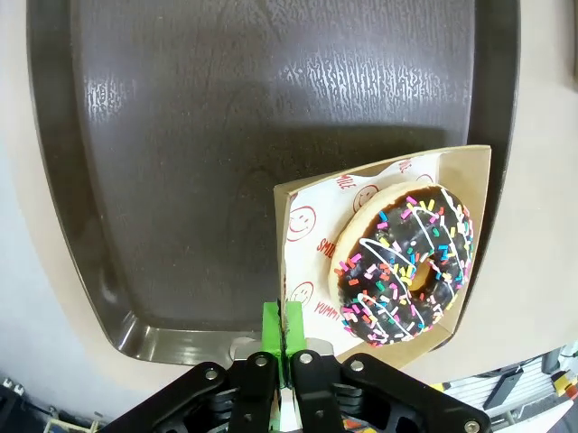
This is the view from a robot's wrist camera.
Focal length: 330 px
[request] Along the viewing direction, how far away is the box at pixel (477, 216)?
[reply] roughly 17 cm
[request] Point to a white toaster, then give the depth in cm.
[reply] not in this picture
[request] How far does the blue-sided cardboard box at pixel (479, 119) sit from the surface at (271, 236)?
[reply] not visible
